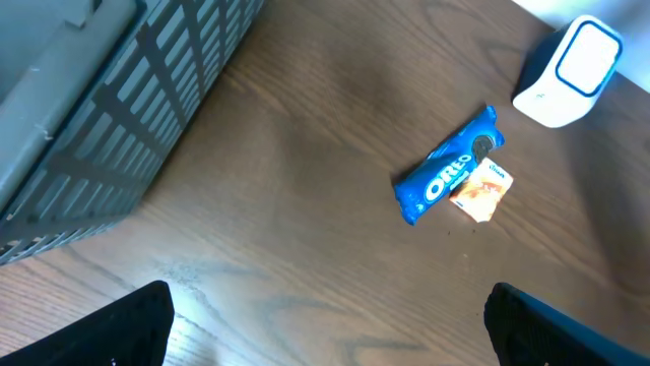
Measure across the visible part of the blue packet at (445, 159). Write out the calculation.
True size ≈ 5.5 cm
Endpoints: (436, 148), (463, 179)
Size in pixels = sqrt((463 - 436)^2 + (179 - 148)^2) = 41 px
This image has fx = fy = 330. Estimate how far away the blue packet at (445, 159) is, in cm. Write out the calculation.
Distance = focal length * true size / size in pixels = 330 * 5.5 / 41 = 44.3 cm
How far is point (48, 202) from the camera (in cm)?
16.6
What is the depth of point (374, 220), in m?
0.417
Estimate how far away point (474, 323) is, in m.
0.432
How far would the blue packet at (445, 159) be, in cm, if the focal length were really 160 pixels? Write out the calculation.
Distance = focal length * true size / size in pixels = 160 * 5.5 / 41 = 21.5 cm
